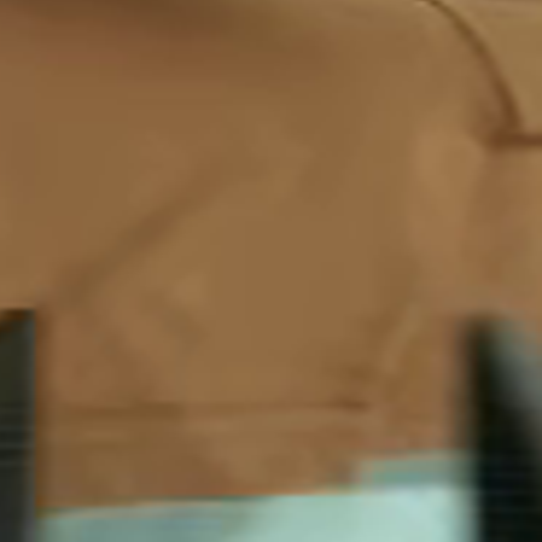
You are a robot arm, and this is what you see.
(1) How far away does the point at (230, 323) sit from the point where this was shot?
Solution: Roughly 319 mm from the viewpoint.
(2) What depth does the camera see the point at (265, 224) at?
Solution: Roughly 322 mm from the viewpoint.
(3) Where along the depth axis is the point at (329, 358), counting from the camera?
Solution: I'd estimate 333 mm.
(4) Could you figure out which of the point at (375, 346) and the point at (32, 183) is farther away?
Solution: The point at (375, 346) lies farther out.
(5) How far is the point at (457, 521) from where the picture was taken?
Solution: Depth: 367 mm.
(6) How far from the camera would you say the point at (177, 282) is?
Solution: Roughly 312 mm.
